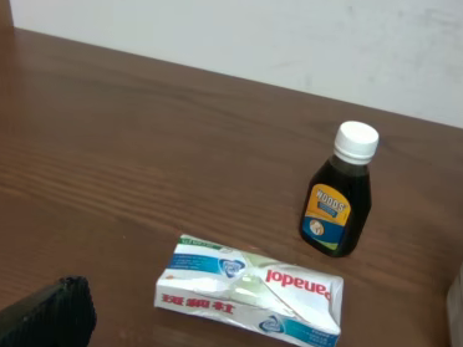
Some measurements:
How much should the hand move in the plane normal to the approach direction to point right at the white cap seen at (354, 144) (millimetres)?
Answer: 56 millimetres right; 51 millimetres down
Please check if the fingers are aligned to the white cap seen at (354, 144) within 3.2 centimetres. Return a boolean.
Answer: false
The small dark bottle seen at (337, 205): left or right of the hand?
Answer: right
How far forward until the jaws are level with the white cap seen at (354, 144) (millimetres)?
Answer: 192 millimetres
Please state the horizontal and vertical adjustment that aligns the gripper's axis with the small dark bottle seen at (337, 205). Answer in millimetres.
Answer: 48 millimetres right; 104 millimetres down
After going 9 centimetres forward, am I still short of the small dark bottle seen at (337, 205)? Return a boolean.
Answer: true
